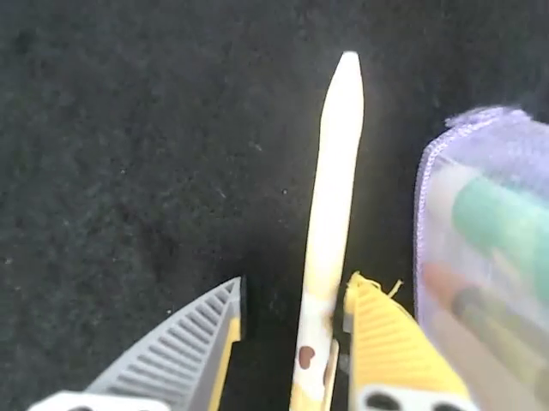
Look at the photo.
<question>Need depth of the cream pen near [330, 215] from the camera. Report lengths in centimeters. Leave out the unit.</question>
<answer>12.8</answer>
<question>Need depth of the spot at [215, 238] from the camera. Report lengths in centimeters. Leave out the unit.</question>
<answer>14.4</answer>
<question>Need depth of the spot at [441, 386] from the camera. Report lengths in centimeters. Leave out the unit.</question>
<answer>8.1</answer>
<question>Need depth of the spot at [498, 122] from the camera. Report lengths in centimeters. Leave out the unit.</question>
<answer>15.3</answer>
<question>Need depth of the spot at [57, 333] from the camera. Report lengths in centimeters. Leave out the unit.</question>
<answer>14.1</answer>
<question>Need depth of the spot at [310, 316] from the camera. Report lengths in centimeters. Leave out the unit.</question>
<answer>13.2</answer>
